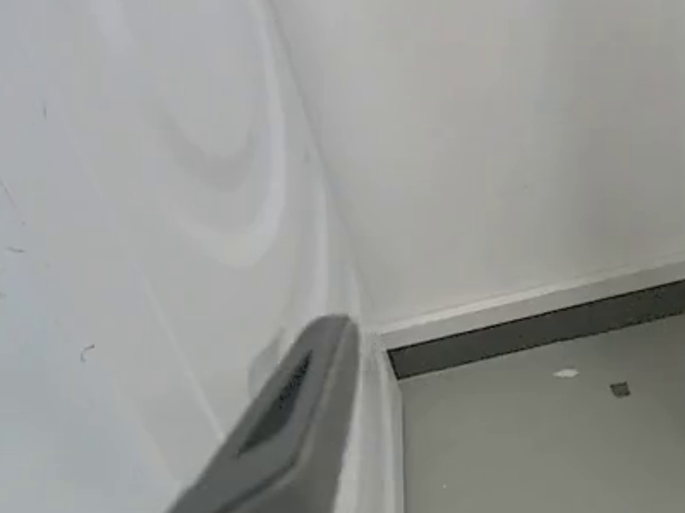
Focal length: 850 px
### Give me the range from the camera to the point at 315,242. Tell me briefly.
67.1 centimeters.

### i need the depth for the point at 656,215
Tell me briefly.
Estimated at 82.4 centimeters.

### Need to know if the point at 124,378 is further from the camera than the point at 472,215.
Nope

### From where this photo was taken, how far away is the point at 151,206? Answer in a sentence.
I'd say 37.1 centimeters.

### Tell me the distance between the point at 617,150 and the point at 472,215. Tell me briefly.
roughly 15.7 centimeters

